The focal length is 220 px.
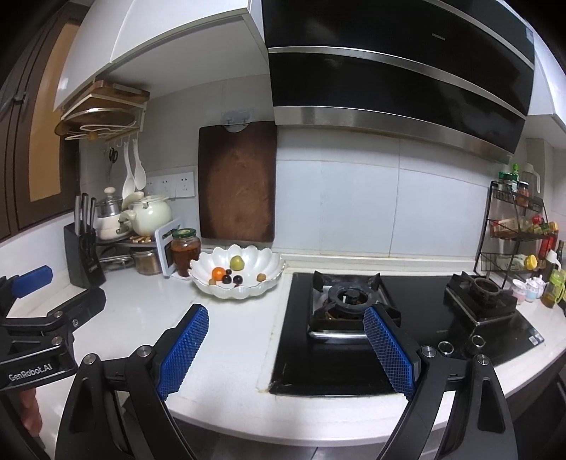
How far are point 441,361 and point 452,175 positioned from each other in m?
0.80

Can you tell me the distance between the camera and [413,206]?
2.122 ft

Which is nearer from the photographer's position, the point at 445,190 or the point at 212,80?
the point at 212,80

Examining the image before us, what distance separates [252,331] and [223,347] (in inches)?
3.02

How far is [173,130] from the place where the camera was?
649 millimetres

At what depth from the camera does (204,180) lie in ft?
2.22

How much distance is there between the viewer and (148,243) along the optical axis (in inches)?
23.69

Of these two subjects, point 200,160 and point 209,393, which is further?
point 200,160

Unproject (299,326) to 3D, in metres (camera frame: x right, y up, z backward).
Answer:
(0.030, -0.184, -0.460)

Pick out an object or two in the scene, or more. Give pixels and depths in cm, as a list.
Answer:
- orange fruit [218,272]: 62.5 cm
- stove [357,300]: 48.9 cm

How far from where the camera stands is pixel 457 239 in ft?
2.16

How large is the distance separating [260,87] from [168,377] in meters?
0.76

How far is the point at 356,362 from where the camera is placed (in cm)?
35.2

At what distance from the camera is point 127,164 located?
603 mm

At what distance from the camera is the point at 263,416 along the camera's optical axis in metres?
0.25

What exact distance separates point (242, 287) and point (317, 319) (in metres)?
0.19

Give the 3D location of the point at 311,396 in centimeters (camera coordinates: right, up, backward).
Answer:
(4.2, -24.9, -29.0)

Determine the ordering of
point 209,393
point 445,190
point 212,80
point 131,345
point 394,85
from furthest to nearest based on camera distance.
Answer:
point 445,190
point 212,80
point 394,85
point 131,345
point 209,393
